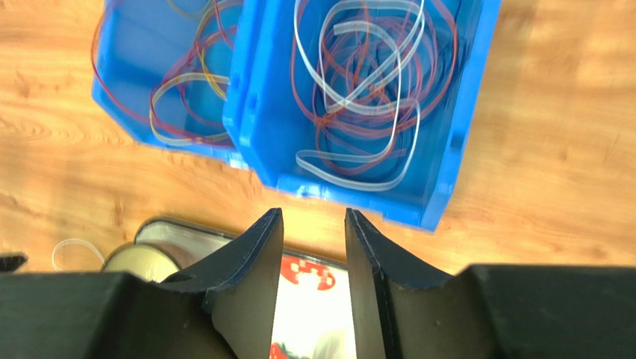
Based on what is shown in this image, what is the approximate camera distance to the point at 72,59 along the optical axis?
0.449 metres

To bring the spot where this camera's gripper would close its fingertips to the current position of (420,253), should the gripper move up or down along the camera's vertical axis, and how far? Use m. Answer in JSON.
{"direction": "down", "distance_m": 0.055}

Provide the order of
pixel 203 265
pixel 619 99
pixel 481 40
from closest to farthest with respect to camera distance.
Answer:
pixel 203 265 → pixel 481 40 → pixel 619 99

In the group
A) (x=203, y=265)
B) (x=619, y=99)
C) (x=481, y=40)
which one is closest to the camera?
(x=203, y=265)

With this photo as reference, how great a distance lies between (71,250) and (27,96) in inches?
9.53

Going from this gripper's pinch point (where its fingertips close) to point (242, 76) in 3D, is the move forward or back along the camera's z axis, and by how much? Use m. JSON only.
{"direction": "forward", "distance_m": 0.084}

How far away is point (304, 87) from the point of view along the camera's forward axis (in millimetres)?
289

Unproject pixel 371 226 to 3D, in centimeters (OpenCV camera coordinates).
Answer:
(2.0, 1.8, 11.4)

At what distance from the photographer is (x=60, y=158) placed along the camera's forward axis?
1.504 feet

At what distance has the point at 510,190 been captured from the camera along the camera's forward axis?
0.280m

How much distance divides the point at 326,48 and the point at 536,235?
0.826ft

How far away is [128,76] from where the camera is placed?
30.0 centimetres

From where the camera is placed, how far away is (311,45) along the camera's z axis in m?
0.282

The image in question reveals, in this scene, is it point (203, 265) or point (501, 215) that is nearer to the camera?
point (203, 265)

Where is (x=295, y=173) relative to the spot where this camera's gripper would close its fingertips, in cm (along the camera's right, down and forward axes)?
(-1.6, -2.1, 14.4)

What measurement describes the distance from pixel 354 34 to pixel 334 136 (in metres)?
0.099

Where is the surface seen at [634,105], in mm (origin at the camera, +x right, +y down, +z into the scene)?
(254, -57, 253)

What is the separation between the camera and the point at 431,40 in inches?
11.15

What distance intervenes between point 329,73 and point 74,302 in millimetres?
307

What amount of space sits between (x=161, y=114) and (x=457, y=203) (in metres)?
0.312

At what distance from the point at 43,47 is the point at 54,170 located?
0.182m

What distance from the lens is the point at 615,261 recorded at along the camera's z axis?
0.844 feet

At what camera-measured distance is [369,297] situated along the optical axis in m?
0.079

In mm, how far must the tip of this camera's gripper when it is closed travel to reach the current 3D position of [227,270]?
75

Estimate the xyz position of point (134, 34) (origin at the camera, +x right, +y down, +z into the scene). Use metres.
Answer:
(-0.168, -0.134, 0.298)

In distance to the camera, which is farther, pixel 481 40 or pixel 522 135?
pixel 522 135
